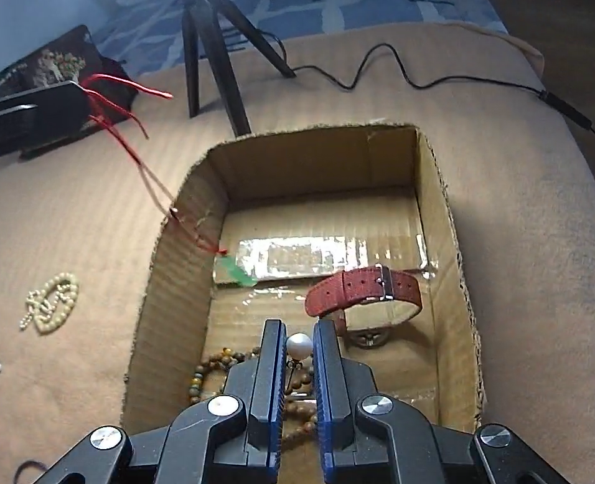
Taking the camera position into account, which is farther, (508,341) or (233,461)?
(508,341)

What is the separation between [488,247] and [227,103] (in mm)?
267

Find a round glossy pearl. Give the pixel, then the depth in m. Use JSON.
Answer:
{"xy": [299, 347], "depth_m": 0.174}

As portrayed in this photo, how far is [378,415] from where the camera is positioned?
76mm

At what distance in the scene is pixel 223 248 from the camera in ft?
0.97

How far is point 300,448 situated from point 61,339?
23.8 cm

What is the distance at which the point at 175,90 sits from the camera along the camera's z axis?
484mm

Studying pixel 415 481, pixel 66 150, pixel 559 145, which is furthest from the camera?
pixel 66 150

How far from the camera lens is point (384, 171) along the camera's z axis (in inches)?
11.01

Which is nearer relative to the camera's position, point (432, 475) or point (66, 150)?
point (432, 475)

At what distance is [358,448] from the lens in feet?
0.24

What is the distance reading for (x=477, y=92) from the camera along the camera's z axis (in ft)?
1.14

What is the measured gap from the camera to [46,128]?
0.10 meters

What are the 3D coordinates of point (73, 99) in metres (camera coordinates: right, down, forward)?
(-0.076, -0.048, 0.108)

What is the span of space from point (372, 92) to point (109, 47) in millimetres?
730

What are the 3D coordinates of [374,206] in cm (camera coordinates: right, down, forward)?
(5.8, -2.7, 28.4)

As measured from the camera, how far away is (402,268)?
25.0 centimetres

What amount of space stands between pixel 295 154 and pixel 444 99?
0.603ft

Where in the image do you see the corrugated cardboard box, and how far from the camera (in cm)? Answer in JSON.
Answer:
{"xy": [451, 256], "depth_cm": 19.5}
